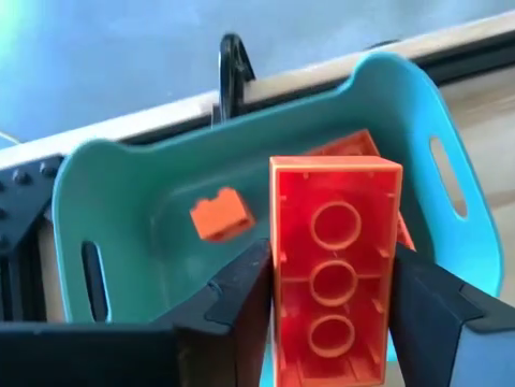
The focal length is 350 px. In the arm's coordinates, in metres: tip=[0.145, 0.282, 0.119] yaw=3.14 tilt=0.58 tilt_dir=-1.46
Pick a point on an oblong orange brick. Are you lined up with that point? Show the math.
Oblong orange brick: pixel (333, 268)
Spot straight below the gripper: (328, 257)
Error right in the picture ~ 0.001 m
Error up in the picture ~ -0.004 m
Picture right, in the arm's axes = (cos(yaw), sin(yaw)) = (cos(3.14), sin(3.14)) = (-1.000, 0.002)
Picture up, in the arm's axes = (-sin(yaw), cos(yaw)) = (-0.002, -1.000)
Move = error right * picture right + error up * picture up = 0.001 * (-1.000, 0.002) + (-0.004) * (-0.002, -1.000) = (-0.001, 0.004) m
Target = tip + move = (0.145, 0.282) + (-0.001, 0.004) = (0.144, 0.286) m
Length of the move = sqrt((-0.001)**2 + 0.004**2) = 0.004 m
Lined up (within 0.02 m)? 0.004 < 0.02, so yes
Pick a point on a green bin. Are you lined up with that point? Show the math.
Green bin: pixel (122, 204)
Spot straight below the gripper: (328, 257)
Error right in the picture ~ -0.135 m
Error up in the picture ~ 0.041 m
Picture right, in the arm's axes = (cos(yaw), sin(yaw)) = (cos(3.14), sin(3.14)) = (-1.000, 0.002)
Picture up, in the arm's axes = (-sin(yaw), cos(yaw)) = (-0.002, -1.000)
Move = error right * picture right + error up * picture up = -0.135 * (-1.000, 0.002) + 0.041 * (-0.002, -1.000) = (0.135, -0.041) m
Target = tip + move = (0.145, 0.282) + (0.135, -0.041) = (0.280, 0.241) m
Length of the move = sqrt(0.135**2 + (-0.041)**2) = 0.141 m
Lined up (within 0.02 m)? 0.141 >= 0.02, so no
